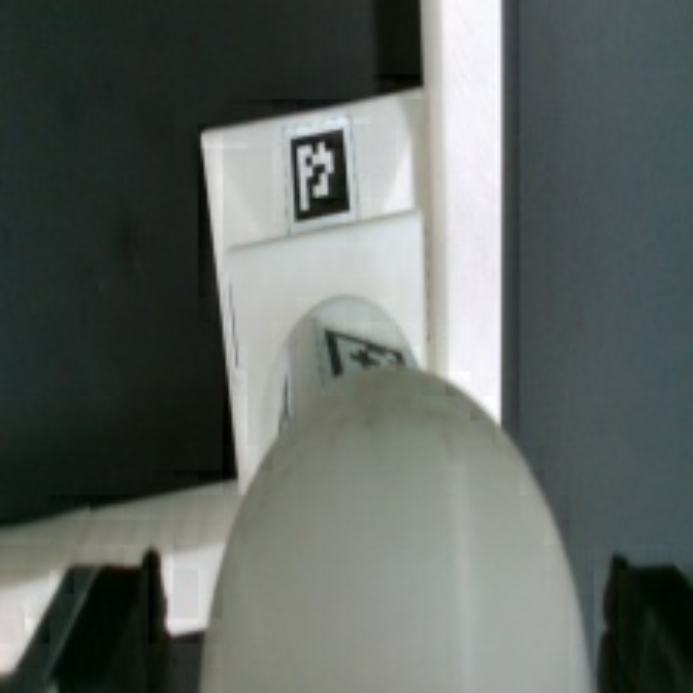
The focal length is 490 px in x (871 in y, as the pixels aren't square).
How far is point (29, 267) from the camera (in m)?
0.19
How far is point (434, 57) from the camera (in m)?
0.17
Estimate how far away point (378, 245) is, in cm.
13.9
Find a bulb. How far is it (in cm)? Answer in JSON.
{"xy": [388, 527], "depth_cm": 6.3}
